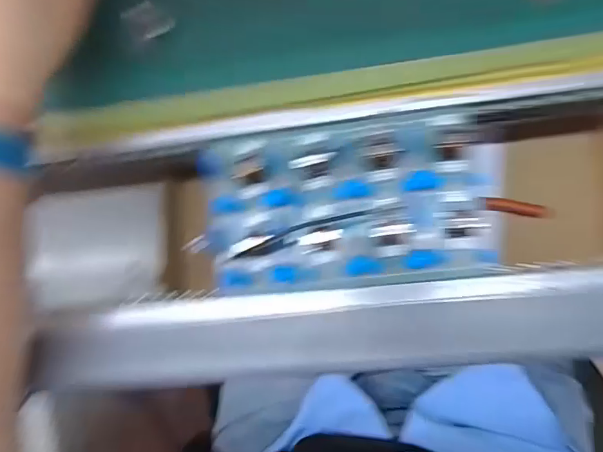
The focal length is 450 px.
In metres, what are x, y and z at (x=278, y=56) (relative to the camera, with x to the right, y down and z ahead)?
(-0.016, -0.119, 0.314)

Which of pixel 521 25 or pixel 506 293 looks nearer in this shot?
pixel 506 293

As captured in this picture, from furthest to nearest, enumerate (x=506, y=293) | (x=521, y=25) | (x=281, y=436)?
1. (x=281, y=436)
2. (x=521, y=25)
3. (x=506, y=293)

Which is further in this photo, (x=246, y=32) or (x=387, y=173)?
(x=246, y=32)

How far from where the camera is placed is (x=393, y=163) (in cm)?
26.6

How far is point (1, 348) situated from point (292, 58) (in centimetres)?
25.7

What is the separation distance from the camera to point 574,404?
387mm

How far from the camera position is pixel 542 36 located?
0.912 feet

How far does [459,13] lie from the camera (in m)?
0.295

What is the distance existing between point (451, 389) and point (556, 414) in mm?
82

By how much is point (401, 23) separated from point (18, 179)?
262 mm

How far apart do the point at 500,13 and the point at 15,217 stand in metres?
0.320

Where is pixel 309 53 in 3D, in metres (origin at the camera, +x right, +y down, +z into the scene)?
(0.006, -0.122, 0.317)

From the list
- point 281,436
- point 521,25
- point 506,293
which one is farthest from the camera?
point 281,436

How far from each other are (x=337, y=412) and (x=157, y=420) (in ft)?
1.502

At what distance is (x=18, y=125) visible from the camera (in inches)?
9.81

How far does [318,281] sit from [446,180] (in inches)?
3.79

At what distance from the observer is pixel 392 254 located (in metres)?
0.264

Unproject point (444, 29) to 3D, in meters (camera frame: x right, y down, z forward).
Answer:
(0.097, -0.133, 0.303)

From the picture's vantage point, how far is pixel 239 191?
0.896 ft

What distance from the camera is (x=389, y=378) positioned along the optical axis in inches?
15.86

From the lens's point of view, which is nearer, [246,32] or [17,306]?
[17,306]

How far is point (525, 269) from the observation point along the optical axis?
257 millimetres
